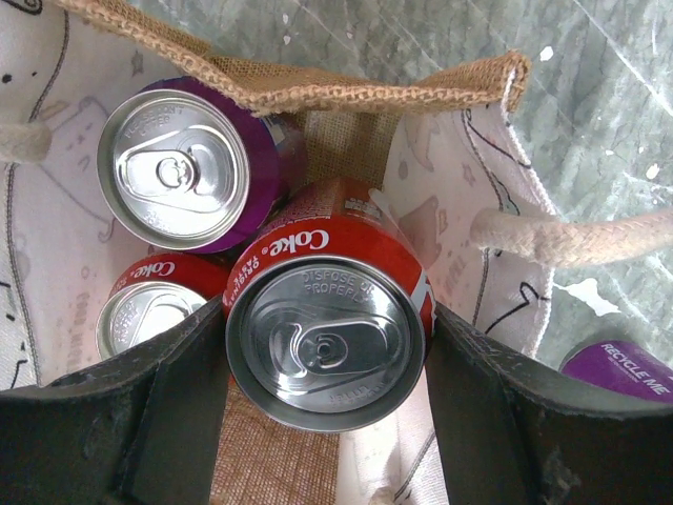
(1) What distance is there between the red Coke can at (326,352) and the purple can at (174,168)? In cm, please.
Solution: around 8.0 centimetres
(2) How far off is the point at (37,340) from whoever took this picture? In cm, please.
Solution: around 14.5 centimetres
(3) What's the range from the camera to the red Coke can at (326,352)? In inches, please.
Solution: around 4.5 inches
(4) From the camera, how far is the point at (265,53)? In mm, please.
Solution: around 234 millimetres
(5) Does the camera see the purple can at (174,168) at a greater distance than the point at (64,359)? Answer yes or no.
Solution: no
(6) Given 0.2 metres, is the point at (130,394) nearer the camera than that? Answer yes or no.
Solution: yes
